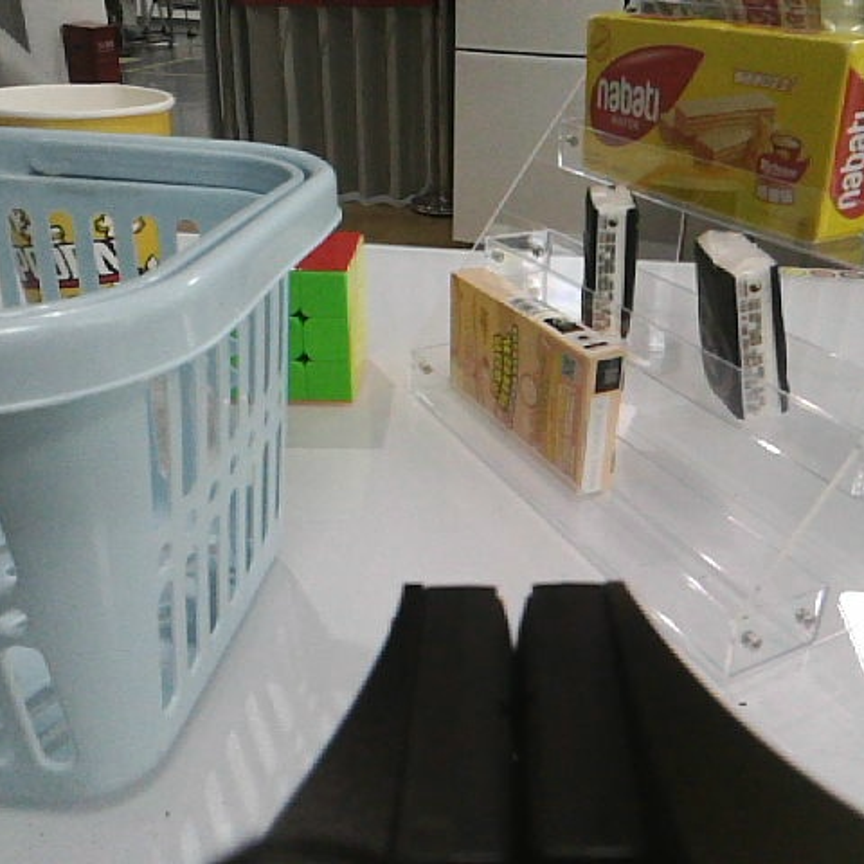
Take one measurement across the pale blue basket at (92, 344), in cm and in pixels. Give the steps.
Physical size ~ 25.8 cm
Edge pixels: (134, 785), (135, 137)
Size in the image = sqrt((135 - 134)**2 + (785 - 137)**2) = 648 px
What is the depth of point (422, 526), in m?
0.459
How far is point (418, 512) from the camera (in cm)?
47.1
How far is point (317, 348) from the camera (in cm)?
55.7
